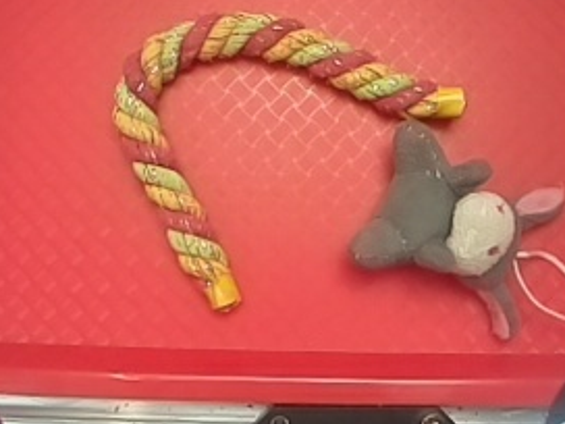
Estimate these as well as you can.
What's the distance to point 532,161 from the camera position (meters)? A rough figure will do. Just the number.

0.29

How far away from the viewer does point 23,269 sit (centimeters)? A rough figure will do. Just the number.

29

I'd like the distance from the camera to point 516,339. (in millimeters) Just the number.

285

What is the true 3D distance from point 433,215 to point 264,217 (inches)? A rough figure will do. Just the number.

3

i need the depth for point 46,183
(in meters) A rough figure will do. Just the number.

0.29

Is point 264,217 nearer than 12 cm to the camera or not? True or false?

false

